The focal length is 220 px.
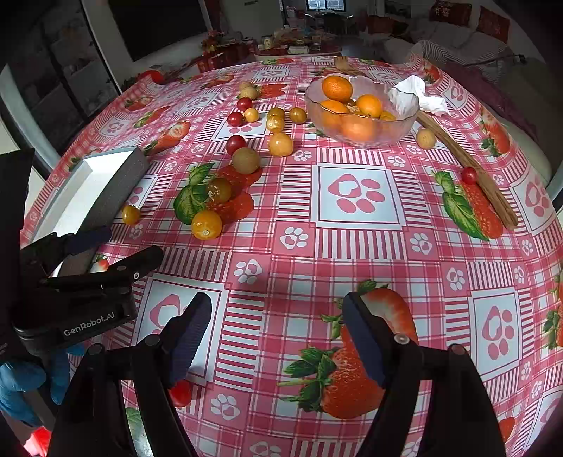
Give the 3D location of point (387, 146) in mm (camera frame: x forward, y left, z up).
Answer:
(197, -122, 103)

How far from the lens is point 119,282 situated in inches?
4.14

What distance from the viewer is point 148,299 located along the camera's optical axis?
148 mm

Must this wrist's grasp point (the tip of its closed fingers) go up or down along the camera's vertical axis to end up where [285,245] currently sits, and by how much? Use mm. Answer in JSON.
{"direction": "up", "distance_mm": 33}

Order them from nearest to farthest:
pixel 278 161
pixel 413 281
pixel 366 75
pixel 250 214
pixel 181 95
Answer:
1. pixel 413 281
2. pixel 250 214
3. pixel 278 161
4. pixel 366 75
5. pixel 181 95

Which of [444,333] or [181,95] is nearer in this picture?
[444,333]

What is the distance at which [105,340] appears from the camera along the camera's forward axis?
13.2 cm

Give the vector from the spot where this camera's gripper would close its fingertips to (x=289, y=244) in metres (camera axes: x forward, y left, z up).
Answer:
(0.025, -0.008, 0.034)

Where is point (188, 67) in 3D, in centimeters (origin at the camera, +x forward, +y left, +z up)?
(196.1, 113.0, 223.5)

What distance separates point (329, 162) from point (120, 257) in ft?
0.737

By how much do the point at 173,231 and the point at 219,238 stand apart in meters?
0.048

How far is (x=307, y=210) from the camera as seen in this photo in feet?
0.548

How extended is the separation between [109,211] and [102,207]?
0.039 feet

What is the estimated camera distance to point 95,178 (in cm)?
26.6

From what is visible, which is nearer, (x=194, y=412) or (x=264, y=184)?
(x=194, y=412)

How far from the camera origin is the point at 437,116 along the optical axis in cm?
22.6

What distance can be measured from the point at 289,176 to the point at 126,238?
0.175m

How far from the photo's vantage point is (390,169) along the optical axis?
178 millimetres

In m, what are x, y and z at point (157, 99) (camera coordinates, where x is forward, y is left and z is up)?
(0.435, 0.326, 0.388)

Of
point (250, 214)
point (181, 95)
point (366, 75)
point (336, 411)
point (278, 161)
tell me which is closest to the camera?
point (336, 411)

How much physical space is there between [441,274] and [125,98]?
0.737m

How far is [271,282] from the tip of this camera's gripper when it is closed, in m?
0.016

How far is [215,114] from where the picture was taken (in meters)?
0.290

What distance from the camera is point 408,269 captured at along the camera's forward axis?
130 mm

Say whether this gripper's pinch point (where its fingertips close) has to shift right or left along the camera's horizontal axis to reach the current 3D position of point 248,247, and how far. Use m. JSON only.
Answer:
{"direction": "left", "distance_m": 0.021}

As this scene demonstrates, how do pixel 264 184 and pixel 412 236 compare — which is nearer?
pixel 412 236

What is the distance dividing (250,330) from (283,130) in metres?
0.215
